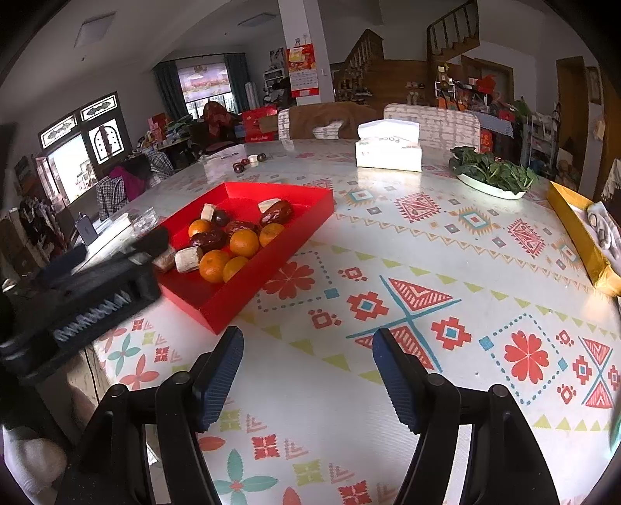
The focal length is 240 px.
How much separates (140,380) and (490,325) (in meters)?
0.312

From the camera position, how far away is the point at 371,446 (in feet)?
0.367

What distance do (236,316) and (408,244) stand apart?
0.195 meters

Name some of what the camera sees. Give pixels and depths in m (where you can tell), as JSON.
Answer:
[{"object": "tissue box", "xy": [388, 154], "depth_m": 0.409}, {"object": "red tray", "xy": [303, 198], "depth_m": 0.333}, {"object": "patterned table", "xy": [388, 248], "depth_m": 0.249}, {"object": "yellow box", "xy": [578, 237]}]

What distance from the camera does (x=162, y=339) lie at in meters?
0.196

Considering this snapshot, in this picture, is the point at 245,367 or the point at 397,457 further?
the point at 245,367

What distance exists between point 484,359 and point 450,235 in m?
0.165

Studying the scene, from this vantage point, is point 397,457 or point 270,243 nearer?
point 397,457

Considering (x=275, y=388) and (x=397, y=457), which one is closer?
(x=397, y=457)

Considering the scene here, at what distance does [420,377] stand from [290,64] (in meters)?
2.912

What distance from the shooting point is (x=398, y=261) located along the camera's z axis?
0.761 feet

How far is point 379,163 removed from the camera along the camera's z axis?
43.0cm

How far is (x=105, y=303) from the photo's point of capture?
2.65 inches

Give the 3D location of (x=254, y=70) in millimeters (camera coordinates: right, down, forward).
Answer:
(-1421, -5380, 4700)

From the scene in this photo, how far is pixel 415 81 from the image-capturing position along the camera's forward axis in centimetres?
243.4

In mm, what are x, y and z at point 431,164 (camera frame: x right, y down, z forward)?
(279, -233, 447)

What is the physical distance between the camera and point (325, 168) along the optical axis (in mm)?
475

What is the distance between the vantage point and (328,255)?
0.254 meters
